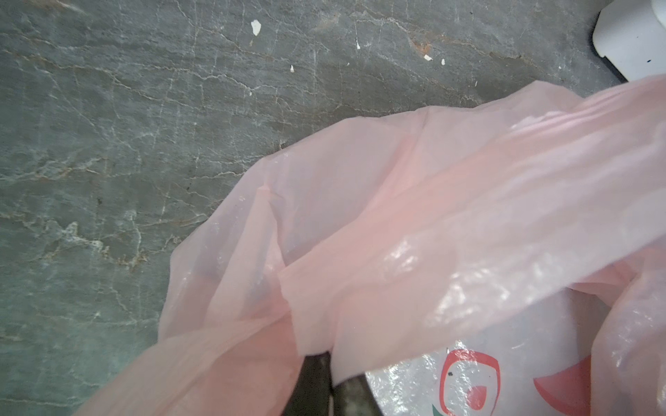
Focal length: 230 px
lens-to-pixel column 202, row 124 distance: 138 mm
pixel column 451, row 63 or pixel column 259, row 75 farther away: pixel column 451, row 63
farther from camera (pixel column 219, row 66 vs pixel column 93, row 391): pixel column 219, row 66
depth offset pixel column 184, row 302 relative to pixel column 319, row 340: 38 mm
